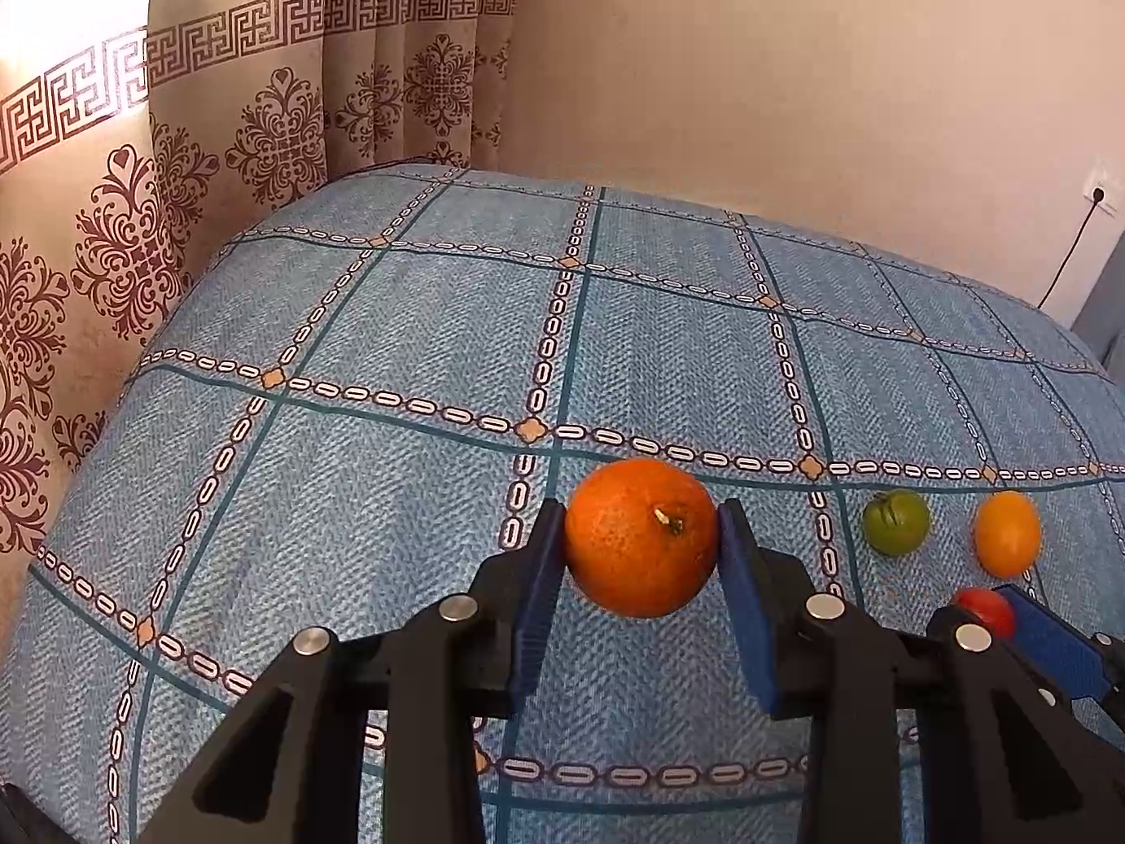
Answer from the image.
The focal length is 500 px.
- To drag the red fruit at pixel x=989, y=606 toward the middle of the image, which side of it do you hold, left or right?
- Left
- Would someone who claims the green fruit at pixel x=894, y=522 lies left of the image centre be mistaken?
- Yes
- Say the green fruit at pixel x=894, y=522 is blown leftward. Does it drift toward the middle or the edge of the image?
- The middle
